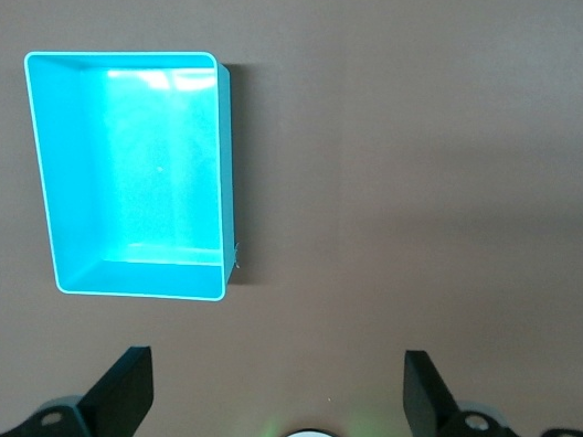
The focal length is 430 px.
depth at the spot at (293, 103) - 60.4 cm.
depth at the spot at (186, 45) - 59.7 cm.
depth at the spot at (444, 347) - 68.1 cm.
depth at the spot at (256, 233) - 66.1 cm.
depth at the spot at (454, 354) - 68.3 cm.
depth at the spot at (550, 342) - 66.2 cm.
